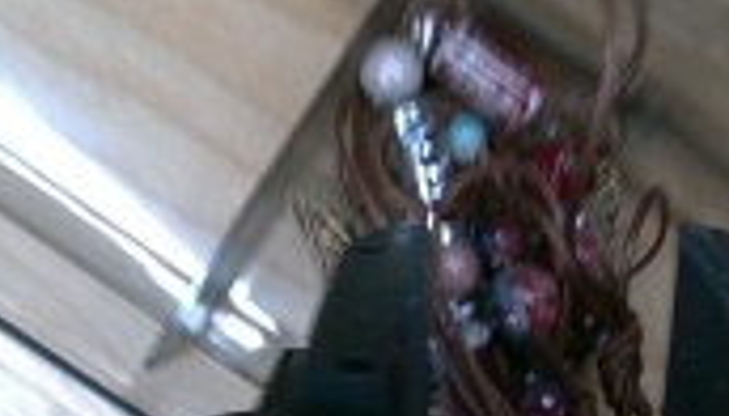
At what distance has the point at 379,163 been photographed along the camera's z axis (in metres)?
0.13

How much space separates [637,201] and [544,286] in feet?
0.10

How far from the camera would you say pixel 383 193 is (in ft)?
0.44

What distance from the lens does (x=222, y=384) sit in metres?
0.14

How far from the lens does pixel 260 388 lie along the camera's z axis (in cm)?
14.1

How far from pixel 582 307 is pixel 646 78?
0.132 feet

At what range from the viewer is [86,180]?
143 mm

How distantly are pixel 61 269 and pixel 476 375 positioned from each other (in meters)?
0.07

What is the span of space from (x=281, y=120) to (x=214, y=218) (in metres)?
0.02

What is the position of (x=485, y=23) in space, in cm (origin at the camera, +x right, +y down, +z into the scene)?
(1.8, -2.6, 13.3)

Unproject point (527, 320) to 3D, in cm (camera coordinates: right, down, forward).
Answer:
(2.0, 1.3, 10.8)

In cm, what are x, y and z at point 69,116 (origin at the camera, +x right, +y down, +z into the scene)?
(-4.3, -1.3, 14.3)

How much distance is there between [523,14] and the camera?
0.13 m

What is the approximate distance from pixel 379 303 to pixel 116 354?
73 mm

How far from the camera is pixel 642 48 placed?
0.427 ft

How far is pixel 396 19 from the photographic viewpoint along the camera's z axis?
135mm

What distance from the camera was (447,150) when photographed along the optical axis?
0.392ft

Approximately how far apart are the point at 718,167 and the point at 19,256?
0.343 ft
